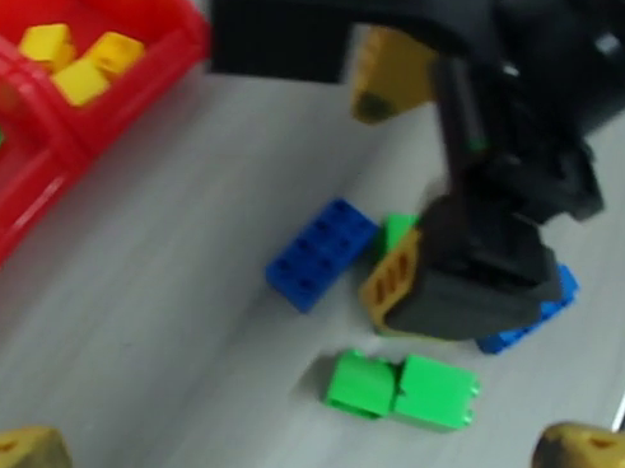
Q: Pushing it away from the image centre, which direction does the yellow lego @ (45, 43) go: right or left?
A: Left.
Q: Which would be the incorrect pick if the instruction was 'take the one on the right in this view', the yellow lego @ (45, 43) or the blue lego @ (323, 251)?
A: The yellow lego.
